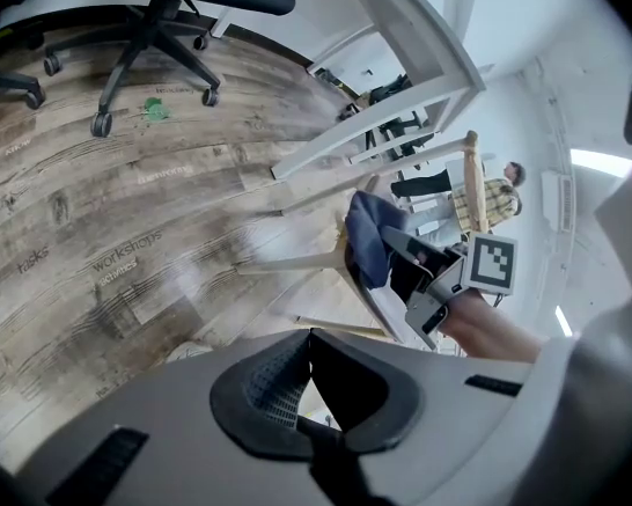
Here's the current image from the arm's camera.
Give the 3D distance separating the point at (182, 235) and the point at (355, 224).
Answer:
About 0.453 meters apart.
How far does the camera sit from the point at (182, 235)?
Answer:
Approximately 0.408 meters.
The point at (355, 224) is how far from the camera?
Answer:
The depth is 0.253 meters.
The point at (463, 299) or the point at (230, 299): which one is nearer the camera?
Answer:
Looks like the point at (463, 299).
please estimate depth for the point at (438, 324)
Answer:
0.197 meters from the camera.
Is the point at (270, 184) more than 0.9 meters from where the picture was taken?
Answer:
no
I'd like the distance from the camera to the point at (189, 345).
Answer:
Estimated at 0.358 meters.
Report the point-to-point distance between the point at (438, 324) and the point at (463, 299).
Answer:
Approximately 0.048 meters.
